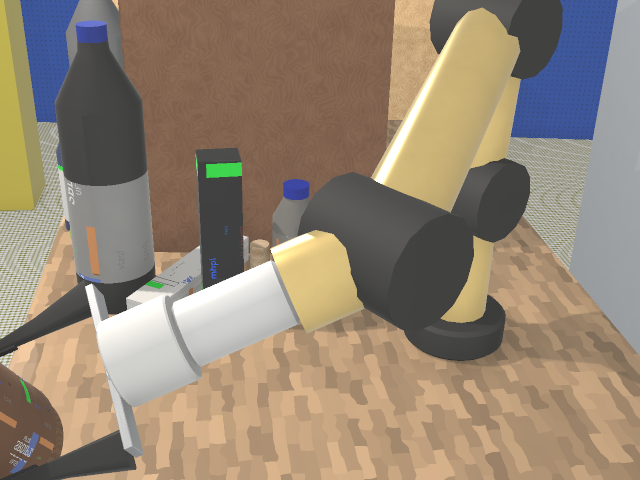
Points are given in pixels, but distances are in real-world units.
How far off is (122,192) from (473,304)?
0.382m

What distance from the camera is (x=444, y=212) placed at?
50.8 cm

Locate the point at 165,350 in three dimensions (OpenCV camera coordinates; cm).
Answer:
(-9.8, 7.0, 51.4)

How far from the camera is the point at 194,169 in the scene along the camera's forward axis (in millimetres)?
994

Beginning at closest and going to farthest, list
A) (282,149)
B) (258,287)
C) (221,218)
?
(258,287) → (221,218) → (282,149)

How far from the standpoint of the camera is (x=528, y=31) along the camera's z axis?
708 mm

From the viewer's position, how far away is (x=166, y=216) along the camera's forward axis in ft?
3.351

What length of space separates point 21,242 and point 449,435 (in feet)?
8.728

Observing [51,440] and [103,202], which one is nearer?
[51,440]

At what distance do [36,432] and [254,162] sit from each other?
0.515 metres

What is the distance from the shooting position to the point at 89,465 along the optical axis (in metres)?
0.506

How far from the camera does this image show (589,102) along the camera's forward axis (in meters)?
4.197

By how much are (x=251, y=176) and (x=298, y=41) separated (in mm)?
175

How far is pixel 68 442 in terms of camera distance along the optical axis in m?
0.717

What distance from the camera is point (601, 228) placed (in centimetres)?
250.1

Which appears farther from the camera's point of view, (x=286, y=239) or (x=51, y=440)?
(x=286, y=239)

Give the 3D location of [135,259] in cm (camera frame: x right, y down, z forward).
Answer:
(-20.2, 2.1, 89.0)
